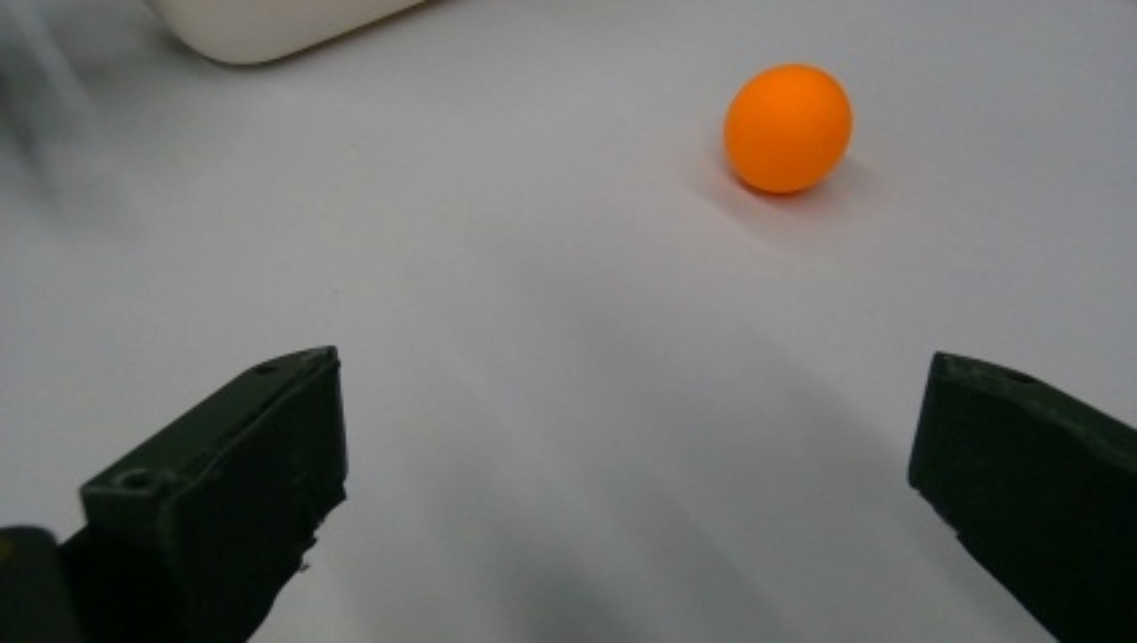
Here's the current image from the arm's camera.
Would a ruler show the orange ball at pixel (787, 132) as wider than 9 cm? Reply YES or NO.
NO.

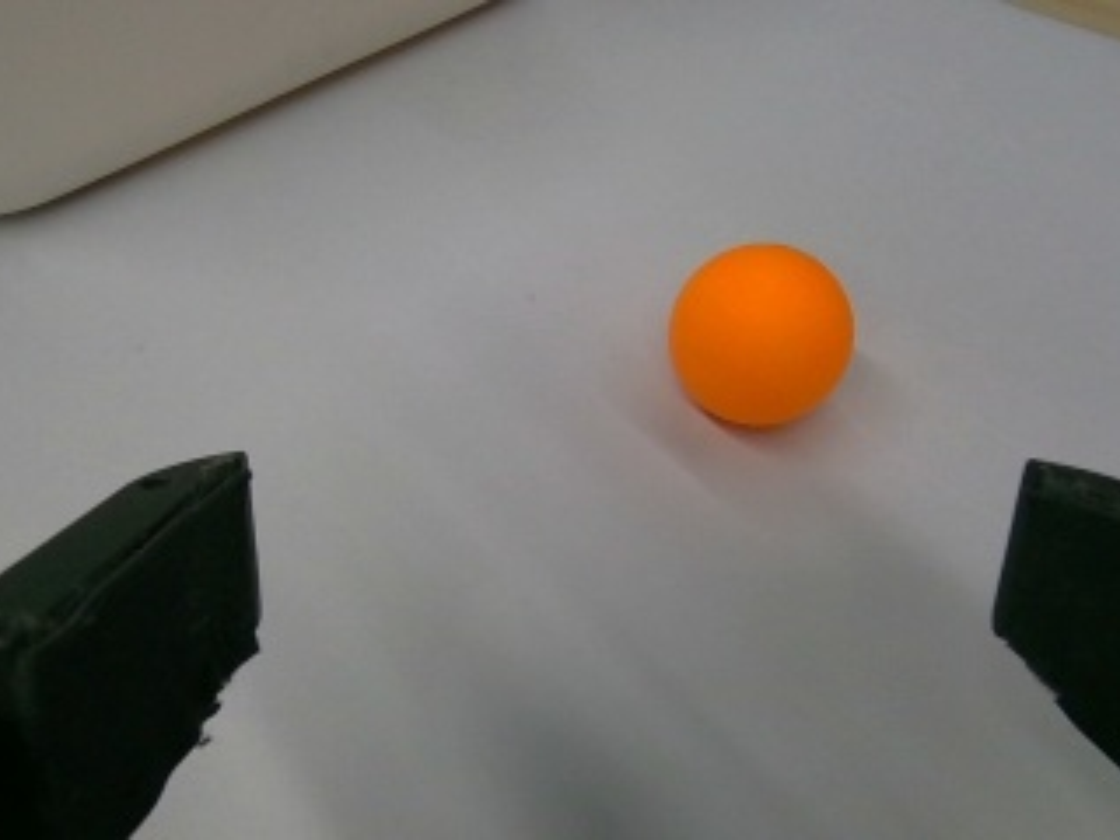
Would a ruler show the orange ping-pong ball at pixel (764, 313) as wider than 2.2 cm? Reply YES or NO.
YES.

